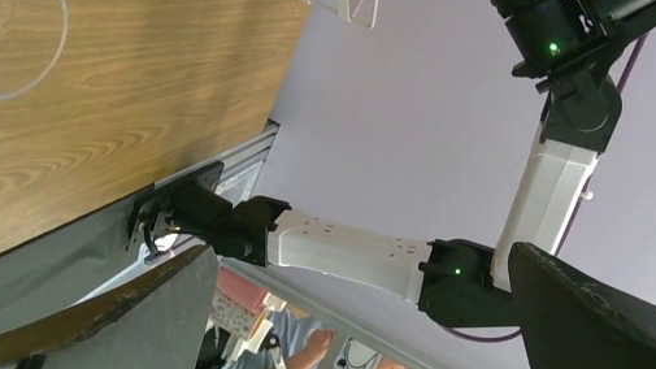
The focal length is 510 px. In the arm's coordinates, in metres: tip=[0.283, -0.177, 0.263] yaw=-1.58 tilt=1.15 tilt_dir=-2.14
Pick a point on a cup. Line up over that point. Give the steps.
Cup: at (5, 11)
Going straight down, the gripper lands: left of the image
Gap right in the image ≈ 0.033 m
Gap up in the image ≈ -0.130 m
Image right, in the arm's axes = (cos(yaw), sin(yaw)) = (cos(-1.58), sin(-1.58)) = (-0.009, -1.000)
Image up, in the arm's axes = (-sin(yaw), cos(yaw)) = (1.000, -0.009)
Move = gap right * image right + gap up * image up = 0.033 * (-0.009, -1.000) + (-0.130) * (1.000, -0.009) = (-0.130, -0.032) m
New position = tip + move = (0.283, -0.177) + (-0.130, -0.032) = (0.153, -0.209) m
Length of the move = sqrt((-0.130)^2 + (-0.032)^2) = 0.134 m
Lined up before moving (within 0.02 m)? 0.134 >= 0.02, so no
